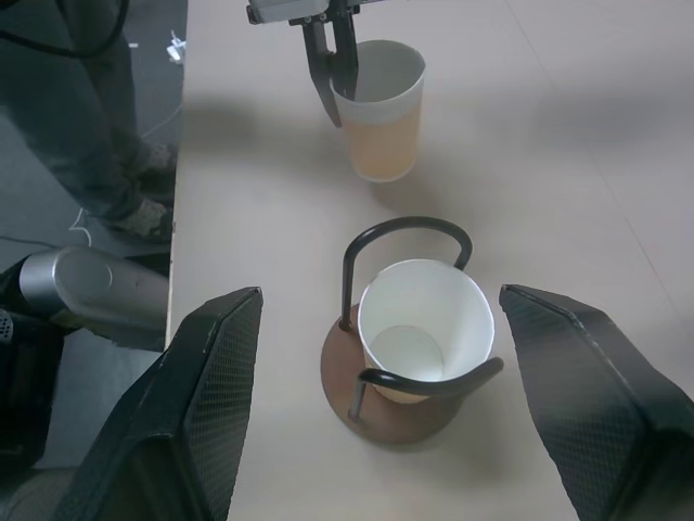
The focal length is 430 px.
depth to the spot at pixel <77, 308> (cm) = 43.7
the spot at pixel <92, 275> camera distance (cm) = 45.5
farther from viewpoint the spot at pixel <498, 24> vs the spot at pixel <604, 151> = spot at pixel <498, 24>
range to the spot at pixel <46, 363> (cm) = 40.8
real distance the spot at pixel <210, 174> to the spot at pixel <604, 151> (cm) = 36.7
